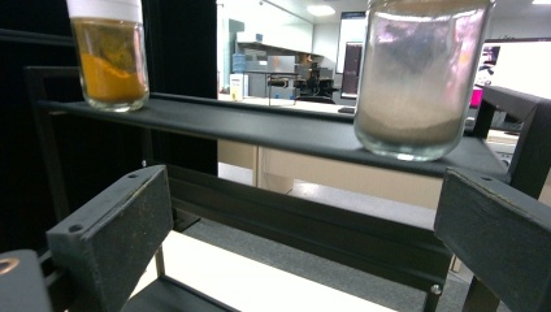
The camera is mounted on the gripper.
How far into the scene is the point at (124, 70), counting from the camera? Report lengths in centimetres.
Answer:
24.4 cm.
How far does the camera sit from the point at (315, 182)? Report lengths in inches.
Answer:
59.6 in.
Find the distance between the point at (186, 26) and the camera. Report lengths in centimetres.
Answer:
131.8 cm.
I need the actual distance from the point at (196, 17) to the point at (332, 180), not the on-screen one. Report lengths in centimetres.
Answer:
102.1 cm.
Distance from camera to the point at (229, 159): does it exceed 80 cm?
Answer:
Yes.
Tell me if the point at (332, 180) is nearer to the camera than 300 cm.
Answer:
Yes.
